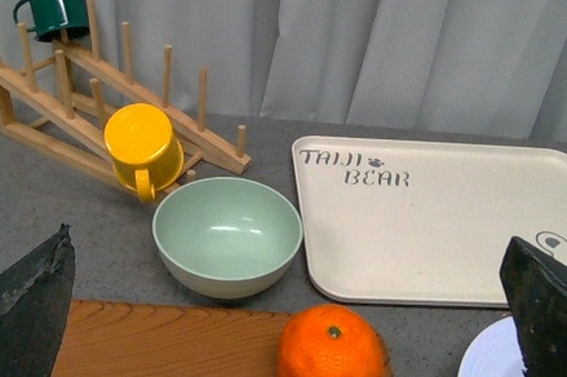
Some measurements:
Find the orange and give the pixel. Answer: 331,362
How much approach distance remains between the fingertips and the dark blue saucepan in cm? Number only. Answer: Not in this picture
